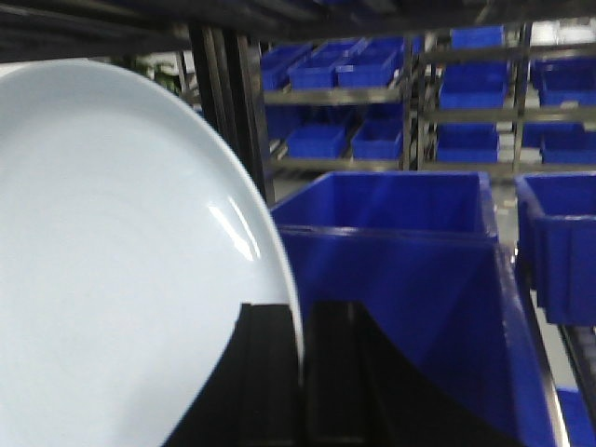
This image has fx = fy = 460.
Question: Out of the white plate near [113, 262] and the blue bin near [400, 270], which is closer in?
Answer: The white plate.

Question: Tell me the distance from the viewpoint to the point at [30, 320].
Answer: About 17.3 cm.

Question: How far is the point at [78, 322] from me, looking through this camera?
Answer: About 17.3 cm.

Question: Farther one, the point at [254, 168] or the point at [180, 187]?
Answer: The point at [254, 168].

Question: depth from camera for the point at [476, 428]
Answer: About 6.9 cm.

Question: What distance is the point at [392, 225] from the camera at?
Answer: About 101.0 cm.

